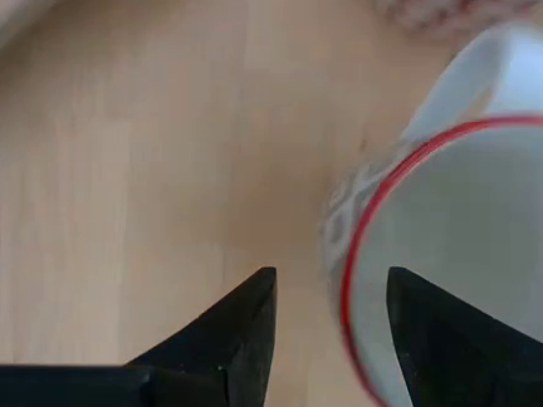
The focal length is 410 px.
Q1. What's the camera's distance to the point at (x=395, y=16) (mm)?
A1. 192 mm

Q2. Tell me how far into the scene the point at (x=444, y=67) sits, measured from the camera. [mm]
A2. 195 mm

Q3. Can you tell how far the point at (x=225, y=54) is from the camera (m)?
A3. 0.189 m

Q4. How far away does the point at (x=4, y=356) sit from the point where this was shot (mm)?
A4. 194 mm

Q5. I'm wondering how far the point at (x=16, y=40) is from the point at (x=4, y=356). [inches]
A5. 5.6 in

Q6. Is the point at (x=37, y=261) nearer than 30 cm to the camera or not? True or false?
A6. true

